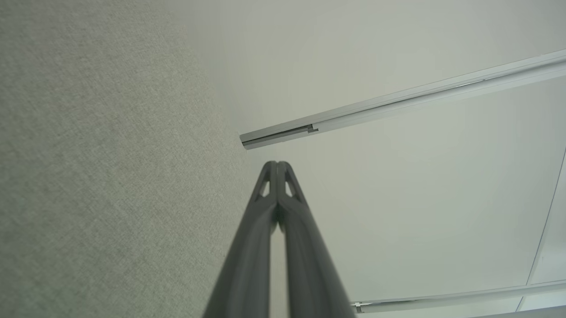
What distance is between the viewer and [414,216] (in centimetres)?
86.4

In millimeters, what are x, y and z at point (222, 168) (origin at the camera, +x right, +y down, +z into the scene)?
(-93, 15, 343)

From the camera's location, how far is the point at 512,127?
0.651 m

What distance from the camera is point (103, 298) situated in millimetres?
147

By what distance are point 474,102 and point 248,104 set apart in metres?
0.689

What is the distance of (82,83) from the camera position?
164 millimetres

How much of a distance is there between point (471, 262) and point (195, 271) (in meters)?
1.212

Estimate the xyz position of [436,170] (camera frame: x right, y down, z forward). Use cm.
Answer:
(53.1, 3.8, 75.5)

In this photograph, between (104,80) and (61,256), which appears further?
(104,80)

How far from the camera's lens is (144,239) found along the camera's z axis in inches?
7.33

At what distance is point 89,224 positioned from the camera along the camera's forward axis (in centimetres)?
14.9

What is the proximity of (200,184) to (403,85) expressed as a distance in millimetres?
637

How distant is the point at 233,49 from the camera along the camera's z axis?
64.6cm

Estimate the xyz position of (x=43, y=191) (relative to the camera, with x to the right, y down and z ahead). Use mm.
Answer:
(-147, 20, 128)

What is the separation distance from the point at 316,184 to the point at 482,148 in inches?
21.89

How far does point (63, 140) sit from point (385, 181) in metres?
0.849

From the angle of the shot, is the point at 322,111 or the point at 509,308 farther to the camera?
the point at 509,308

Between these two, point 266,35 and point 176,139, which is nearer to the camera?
point 176,139

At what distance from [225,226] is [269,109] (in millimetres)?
497

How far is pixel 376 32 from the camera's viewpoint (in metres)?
0.580

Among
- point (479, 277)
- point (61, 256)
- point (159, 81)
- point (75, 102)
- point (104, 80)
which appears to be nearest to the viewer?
point (61, 256)

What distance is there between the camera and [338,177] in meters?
0.825

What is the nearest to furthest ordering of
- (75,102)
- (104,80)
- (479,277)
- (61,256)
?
(61,256)
(75,102)
(104,80)
(479,277)
